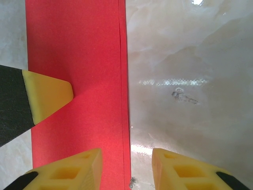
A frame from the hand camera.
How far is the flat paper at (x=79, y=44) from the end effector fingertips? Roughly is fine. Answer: About 11 centimetres.
